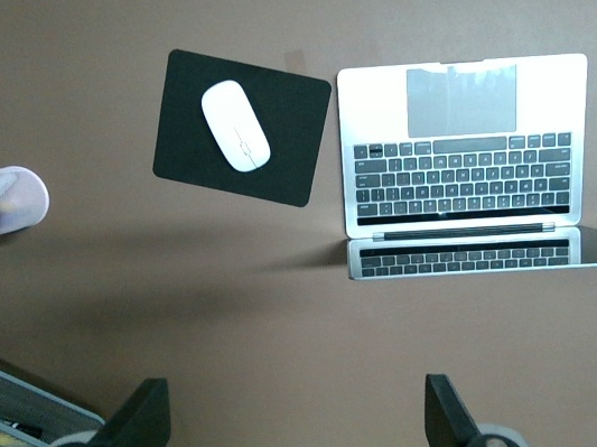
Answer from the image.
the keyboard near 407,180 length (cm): 27.2
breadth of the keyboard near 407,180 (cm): 9.7
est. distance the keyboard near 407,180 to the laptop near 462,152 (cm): 7.6
